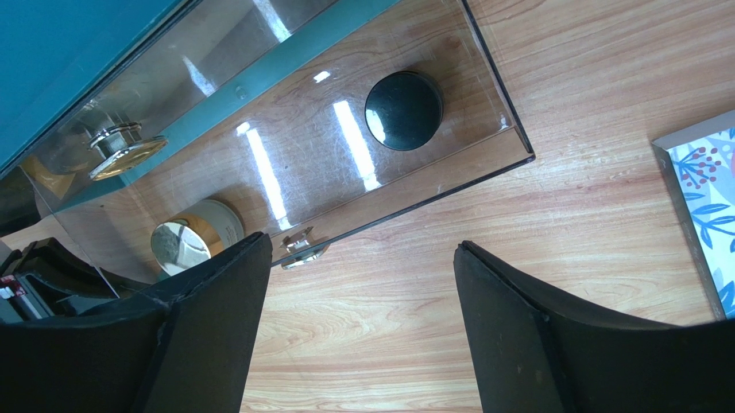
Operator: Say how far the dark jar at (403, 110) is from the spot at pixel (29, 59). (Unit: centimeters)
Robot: Roughly 16.3 centimeters in a straight line.
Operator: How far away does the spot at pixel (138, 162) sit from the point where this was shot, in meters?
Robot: Around 0.186 meters.
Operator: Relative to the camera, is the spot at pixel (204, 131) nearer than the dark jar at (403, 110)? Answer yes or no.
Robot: No
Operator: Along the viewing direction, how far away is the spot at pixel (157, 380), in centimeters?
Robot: Depth: 7.1 centimeters.
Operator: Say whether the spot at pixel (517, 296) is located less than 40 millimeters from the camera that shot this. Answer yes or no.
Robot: No
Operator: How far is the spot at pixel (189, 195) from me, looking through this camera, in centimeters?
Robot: That's 33.2 centimeters.
